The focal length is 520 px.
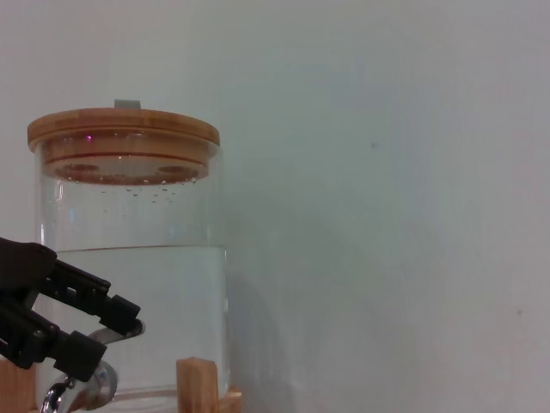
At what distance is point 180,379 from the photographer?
0.36m

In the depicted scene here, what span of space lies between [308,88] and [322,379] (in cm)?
27.9

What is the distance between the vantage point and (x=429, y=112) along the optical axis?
0.45 m

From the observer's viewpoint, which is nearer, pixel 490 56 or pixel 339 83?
pixel 490 56

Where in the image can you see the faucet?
(88, 385)

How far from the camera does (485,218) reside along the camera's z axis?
420 millimetres

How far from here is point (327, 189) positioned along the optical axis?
0.49 m

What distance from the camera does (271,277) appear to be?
52.2cm

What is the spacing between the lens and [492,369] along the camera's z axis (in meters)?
0.41

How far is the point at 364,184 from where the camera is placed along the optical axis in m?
0.47

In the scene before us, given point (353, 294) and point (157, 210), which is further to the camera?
point (353, 294)

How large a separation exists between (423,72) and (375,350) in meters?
0.25

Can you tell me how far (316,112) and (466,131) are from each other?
0.468 feet

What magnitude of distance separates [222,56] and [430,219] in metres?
0.29

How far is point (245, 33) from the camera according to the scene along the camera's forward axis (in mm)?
561

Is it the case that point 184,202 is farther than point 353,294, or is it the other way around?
point 353,294

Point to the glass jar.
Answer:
[130, 284]

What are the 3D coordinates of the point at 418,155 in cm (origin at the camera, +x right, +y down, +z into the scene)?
(11.9, -4.6, 45.2)

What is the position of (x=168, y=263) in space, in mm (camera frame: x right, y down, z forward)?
(-83, 40, 382)
